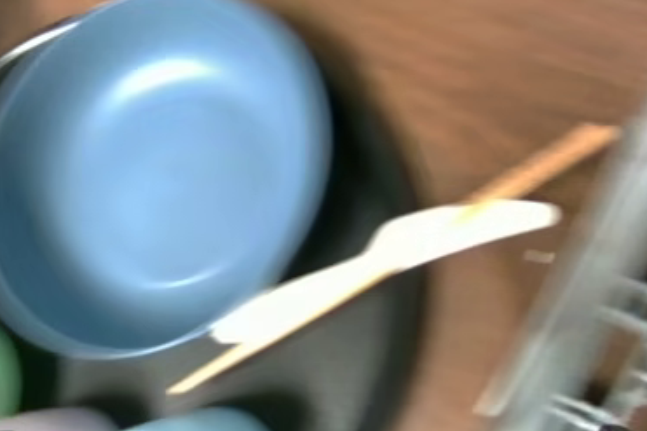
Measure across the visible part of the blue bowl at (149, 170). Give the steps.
Real size: about 18.5 cm
Edge pixels: (52, 42), (237, 303)
Size in the image = sqrt((237 - 52)^2 + (303 - 42)^2) = 320 px
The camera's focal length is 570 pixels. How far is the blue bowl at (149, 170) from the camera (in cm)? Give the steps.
Distance = focal length * real size / size in the image = 570 * 18.5 / 320 = 33.0 cm
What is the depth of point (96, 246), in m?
0.341
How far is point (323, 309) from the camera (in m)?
0.297
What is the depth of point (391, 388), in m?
0.274
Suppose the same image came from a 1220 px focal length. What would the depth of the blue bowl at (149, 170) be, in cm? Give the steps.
Distance = focal length * real size / size in the image = 1220 * 18.5 / 320 = 70.5 cm
